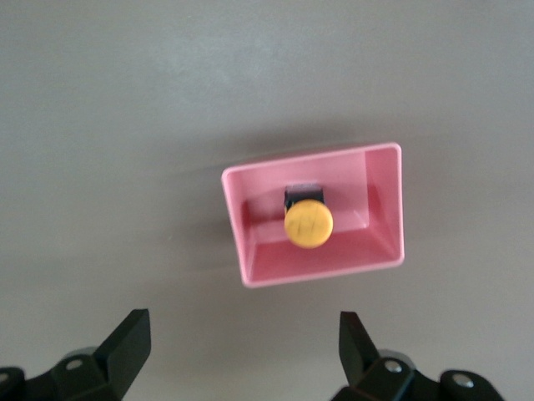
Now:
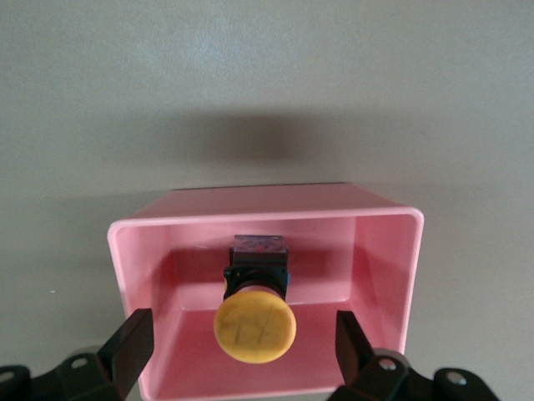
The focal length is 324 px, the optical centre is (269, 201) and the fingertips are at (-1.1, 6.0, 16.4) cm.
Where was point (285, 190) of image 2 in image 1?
[316, 148]
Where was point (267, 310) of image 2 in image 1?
[314, 210]
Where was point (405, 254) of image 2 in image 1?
[394, 177]
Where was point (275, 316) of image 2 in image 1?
[320, 213]
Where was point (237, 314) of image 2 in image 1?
[298, 214]
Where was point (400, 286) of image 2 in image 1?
[395, 197]
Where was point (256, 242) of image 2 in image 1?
[301, 186]
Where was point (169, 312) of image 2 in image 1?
[249, 240]
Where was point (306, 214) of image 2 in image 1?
[331, 153]
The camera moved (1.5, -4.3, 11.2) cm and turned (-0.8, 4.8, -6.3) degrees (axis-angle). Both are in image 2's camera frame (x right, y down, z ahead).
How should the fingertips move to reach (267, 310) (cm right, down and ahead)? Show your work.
Match in image 1: (314, 210)
Lens distortion: small
Without the rotation = (314, 210) rotated by (0.8, -4.8, 6.3) degrees = (286, 209)
Shift in y = 209 - 310 = -101 px
Pixels from centre = 209 - 201 = 8 px
Depth = (focal length * move down - pixels from centre * move ahead) / shift = (324 * (-4.3) - 8 * 11.2) / (-101) = (-1393.2 - 89.6) / (-101) = -1482.8 / (-101) = 14.7 cm
Right of the camera = (x - centre x) * depth / focal length = (267 - 269) * 14.7 / 324 = -0.1 cm
Down from the camera = (y - centre y) * depth / focal length = (310 - 201) * 14.7 / 324 = 4.9 cm
From the fingertips = (right, down, depth) - fingertips = (-0.1, 4.9, 14.7) - (-1.1, 6.0, 16.4) = (1.0, -1.1, -1.7) cm
Between the fingers? maybe
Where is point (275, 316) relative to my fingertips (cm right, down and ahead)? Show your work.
Match in image 1: (320, 213)
Lens distortion: small
Without the rotation = (320, 213) rotated by (0.8, -4.8, 6.3) degrees = (291, 212)
Shift in y = 212 - 316 = -104 px
Pixels from centre = 212 - 201 = 11 px
Depth = (focal length * move down - pixels from centre * move ahead) / shift = (324 * (-4.3) - 11 * 11.2) / (-104) = (-1393.2 - 123.2) / (-104) = -1516.4 / (-104) = 14.6 cm
Right of the camera = (x - centre x) * depth / focal length = (275 - 269) * 14.6 / 324 = 0.3 cm
Down from the camera = (y - centre y) * depth / focal length = (316 - 201) * 14.6 / 324 = 5.2 cm
From the fingertips = (right, down, depth) - fingertips = (0.3, 5.2, 14.6) - (-1.1, 6.0, 16.4) = (1.4, -0.8, -1.8) cm
Between the fingers? maybe
